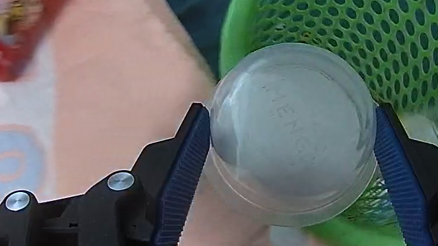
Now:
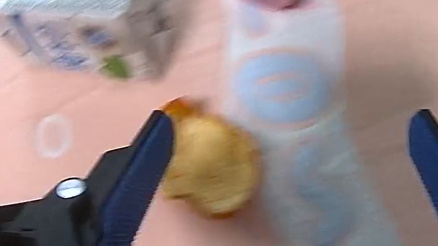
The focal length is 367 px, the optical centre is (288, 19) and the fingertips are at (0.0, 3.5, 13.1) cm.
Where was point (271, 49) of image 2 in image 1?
out of view
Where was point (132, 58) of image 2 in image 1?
out of view
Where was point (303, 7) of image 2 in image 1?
[25, 76]
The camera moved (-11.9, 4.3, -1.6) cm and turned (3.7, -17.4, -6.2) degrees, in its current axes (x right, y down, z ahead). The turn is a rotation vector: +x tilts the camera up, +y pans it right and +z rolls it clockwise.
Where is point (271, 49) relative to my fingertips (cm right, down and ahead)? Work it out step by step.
In image 1: out of view, so can't triangulate
Depth by eye ~ 22.3 cm
Right of the camera = (x - centre x) * depth / focal length = (271 - 288) * 22.3 / 367 = -1.0 cm
Down from the camera = (y - centre y) * depth / focal length = (49 - 19) * 22.3 / 367 = 1.8 cm
From the fingertips = (right, down, depth) - fingertips = (-1.0, 1.8, 22.3) - (0.0, 3.5, 13.1) = (-1.0, -1.7, 9.2) cm
Would the fingertips close on that exact spot? no
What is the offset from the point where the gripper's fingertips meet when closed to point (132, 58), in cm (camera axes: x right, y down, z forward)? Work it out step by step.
In image 1: out of view, so can't triangulate
Depth by eye ~ 18.2 cm
Right of the camera ~ -8.3 cm
Down from the camera ~ 2.1 cm
From the fingertips = (right, down, depth) - fingertips = (-8.3, 2.1, 18.2) - (0.0, 3.5, 13.1) = (-8.3, -1.4, 5.1) cm
Would the fingertips close on that exact spot? no
